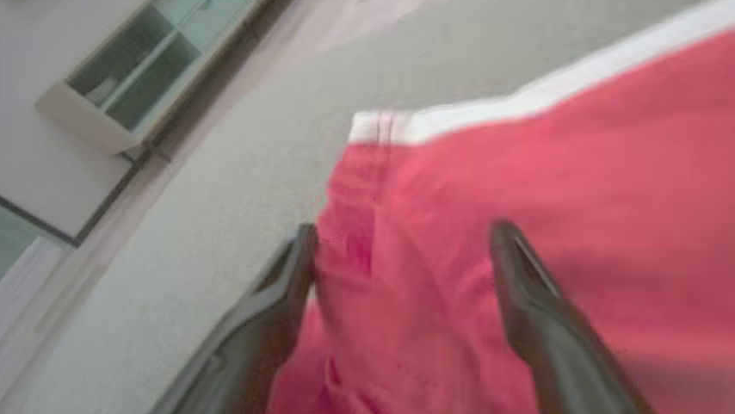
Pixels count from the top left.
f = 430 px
### Guess how far point <146, 307> is from the lens.
A: 2 ft
B: 1 ft
B

### is point <24, 132> further away than 9 ft from cam
A: Yes
B: No
B

### Figure out the depth difference between point <391, 8> and the closer point <385, 60>
A: 4 ft
B: 1 ft
C: 2 ft
D: 7 ft
A

### What's the depth of point <30, 78> in this frame?
A: 3 ft
B: 4 ft
C: 6 ft
C

### the depth at point <46, 58>?
A: 4 ft
B: 6 ft
C: 2 ft
D: 1 ft
B

### How distant is point <552, 46> from point <391, 8>?
A: 5 ft
B: 3 ft
A

### How much distance lies between point <24, 132> and point <385, 60>, point to point?
A: 11 ft
B: 7 ft
B

